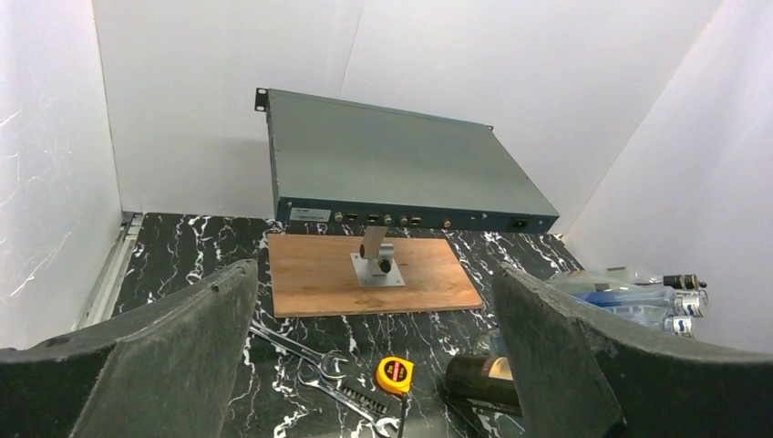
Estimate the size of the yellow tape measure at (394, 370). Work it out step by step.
Actual span ≈ 5.6 cm
Edges: (390, 392), (397, 358)
Span in the image = √((397 − 390)² + (392 − 358)²) = 35 px
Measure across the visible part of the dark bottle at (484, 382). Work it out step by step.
Actual span ≈ 7.6 cm
Edges: (480, 406), (489, 356)
Span in the image = √((489 − 480)² + (406 − 356)²) = 51 px
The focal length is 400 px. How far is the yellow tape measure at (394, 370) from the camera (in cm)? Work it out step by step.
Depth = focal length × actual span / span in the image = 400 × 5.6 / 35 = 64.0 cm
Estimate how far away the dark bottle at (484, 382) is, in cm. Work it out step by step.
Depth = focal length × actual span / span in the image = 400 × 7.6 / 51 = 59.6 cm
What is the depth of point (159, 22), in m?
0.645
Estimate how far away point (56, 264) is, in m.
0.549
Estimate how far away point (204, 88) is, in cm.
72.6
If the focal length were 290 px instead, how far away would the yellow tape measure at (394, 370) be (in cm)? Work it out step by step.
Depth = focal length × actual span / span in the image = 290 × 5.6 / 35 = 46.4 cm
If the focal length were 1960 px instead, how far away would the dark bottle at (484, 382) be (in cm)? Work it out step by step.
Depth = focal length × actual span / span in the image = 1960 × 7.6 / 51 = 292.1 cm
